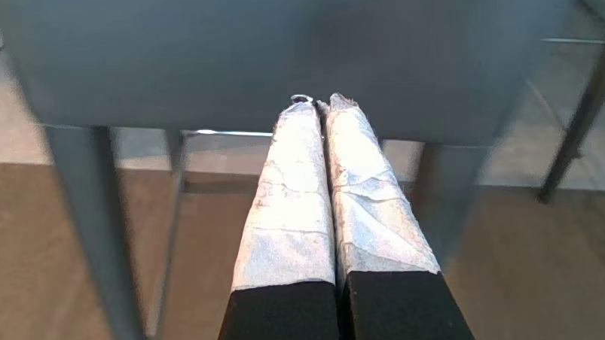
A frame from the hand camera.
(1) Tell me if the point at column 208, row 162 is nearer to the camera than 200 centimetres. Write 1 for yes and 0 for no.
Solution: 1
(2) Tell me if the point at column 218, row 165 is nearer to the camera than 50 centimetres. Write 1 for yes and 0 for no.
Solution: 0
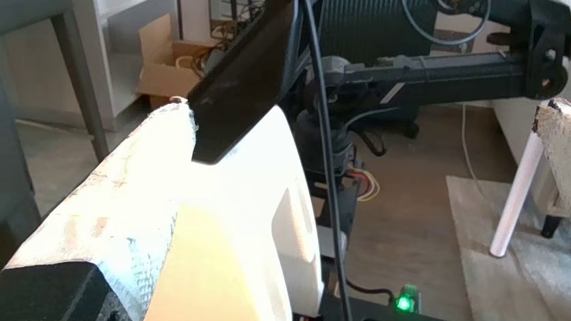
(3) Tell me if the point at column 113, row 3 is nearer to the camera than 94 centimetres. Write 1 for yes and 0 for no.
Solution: 0
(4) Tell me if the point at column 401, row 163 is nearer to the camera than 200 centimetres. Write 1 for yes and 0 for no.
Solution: 1
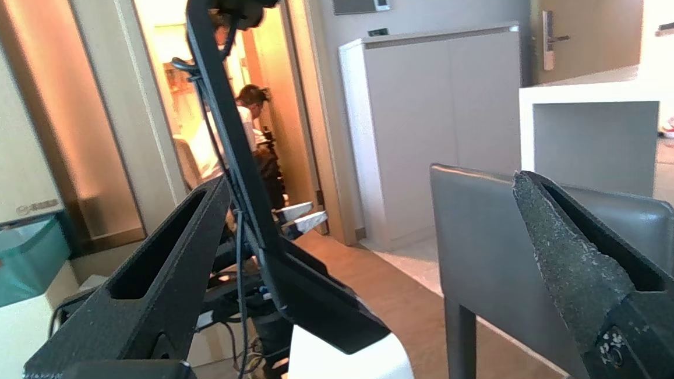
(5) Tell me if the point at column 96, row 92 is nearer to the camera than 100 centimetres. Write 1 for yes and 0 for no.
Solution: 0
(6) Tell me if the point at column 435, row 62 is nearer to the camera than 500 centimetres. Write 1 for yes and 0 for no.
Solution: 1
